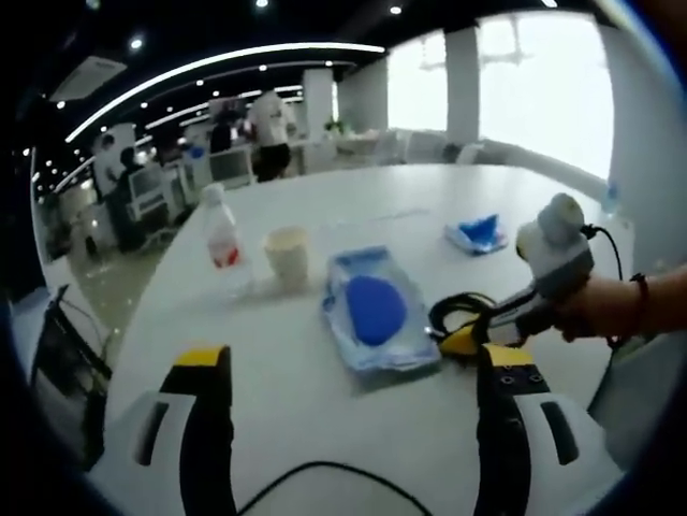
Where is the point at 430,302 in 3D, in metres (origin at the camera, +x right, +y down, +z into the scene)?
(0.112, 0.073, 0.308)

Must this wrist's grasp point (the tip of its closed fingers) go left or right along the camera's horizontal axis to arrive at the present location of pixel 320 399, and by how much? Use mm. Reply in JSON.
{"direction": "left", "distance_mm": 30}

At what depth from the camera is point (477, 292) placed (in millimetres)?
313

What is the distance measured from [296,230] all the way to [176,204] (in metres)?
3.51

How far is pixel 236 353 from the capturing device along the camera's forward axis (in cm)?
23.9

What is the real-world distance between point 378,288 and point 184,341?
29.8 centimetres

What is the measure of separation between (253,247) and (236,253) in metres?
0.18

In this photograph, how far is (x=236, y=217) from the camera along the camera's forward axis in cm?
61.7

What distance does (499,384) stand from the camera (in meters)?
0.06

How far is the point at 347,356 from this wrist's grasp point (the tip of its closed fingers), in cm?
12.8

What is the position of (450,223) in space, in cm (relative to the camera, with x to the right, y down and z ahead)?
(24.3, -7.1, 52.8)

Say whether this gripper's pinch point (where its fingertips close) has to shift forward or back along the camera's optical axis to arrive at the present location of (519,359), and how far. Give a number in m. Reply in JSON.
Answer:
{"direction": "back", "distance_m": 0.049}

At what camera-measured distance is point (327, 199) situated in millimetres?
695

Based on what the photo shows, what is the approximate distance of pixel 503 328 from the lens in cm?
16.2

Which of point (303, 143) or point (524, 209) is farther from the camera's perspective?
point (303, 143)

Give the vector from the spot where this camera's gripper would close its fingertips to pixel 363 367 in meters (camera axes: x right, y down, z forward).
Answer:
(0.013, 0.065, 0.084)

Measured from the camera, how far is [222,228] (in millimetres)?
269

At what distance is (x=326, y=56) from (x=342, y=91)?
5.737 feet

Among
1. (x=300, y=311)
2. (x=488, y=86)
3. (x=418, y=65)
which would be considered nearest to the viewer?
(x=300, y=311)

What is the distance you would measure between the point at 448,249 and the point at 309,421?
0.38m

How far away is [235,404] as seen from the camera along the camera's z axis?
7.05 inches

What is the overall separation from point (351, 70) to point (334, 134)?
130.80 inches

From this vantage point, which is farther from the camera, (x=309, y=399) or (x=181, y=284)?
(x=181, y=284)

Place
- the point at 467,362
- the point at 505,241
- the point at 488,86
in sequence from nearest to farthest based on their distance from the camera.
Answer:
1. the point at 467,362
2. the point at 505,241
3. the point at 488,86

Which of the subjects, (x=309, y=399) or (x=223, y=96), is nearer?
(x=309, y=399)

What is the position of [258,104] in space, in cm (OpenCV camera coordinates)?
(-102.5, -159.3, 194.8)

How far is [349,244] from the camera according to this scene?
17.95 inches
